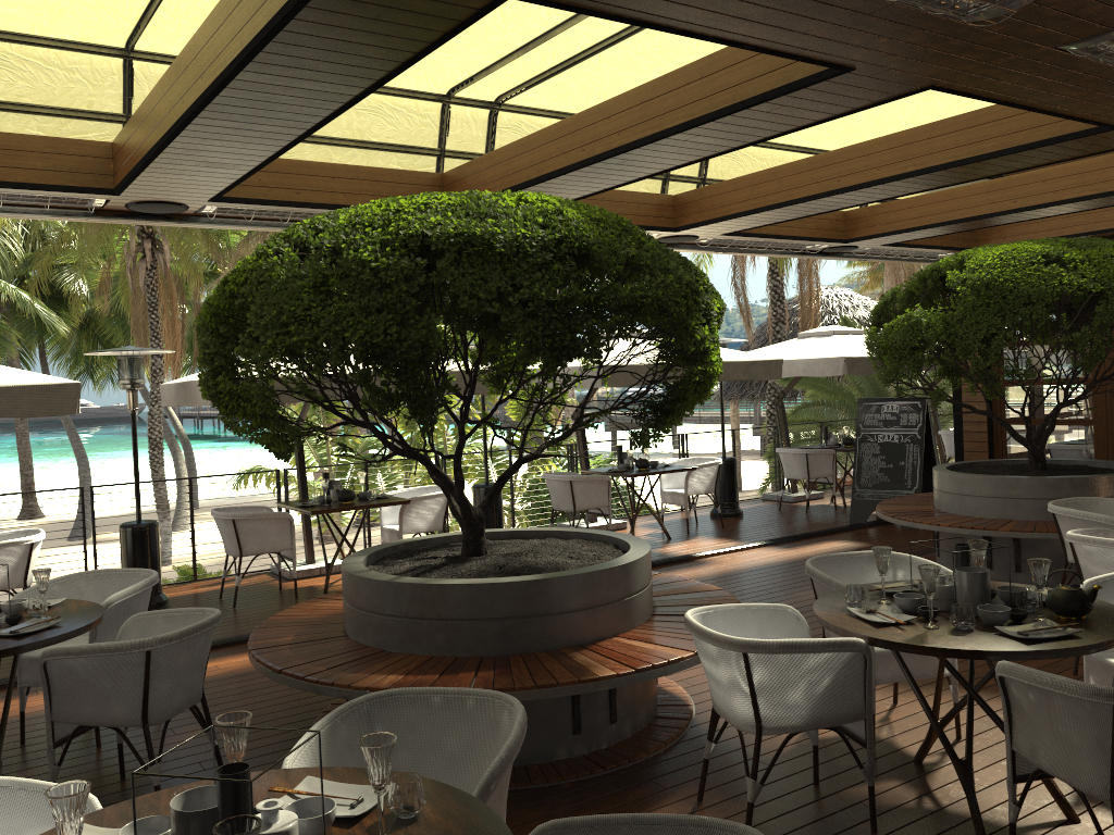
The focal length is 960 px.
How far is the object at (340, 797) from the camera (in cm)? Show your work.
Edges: (283, 795), (372, 809)
Actual span ≈ 21.5 cm
Span in pixels = √((372 − 283)² + (809 − 795)²) = 90 px
Distance = focal length × actual span ÷ span in pixels = 960 × 21.5 ÷ 90 = 229.3 cm
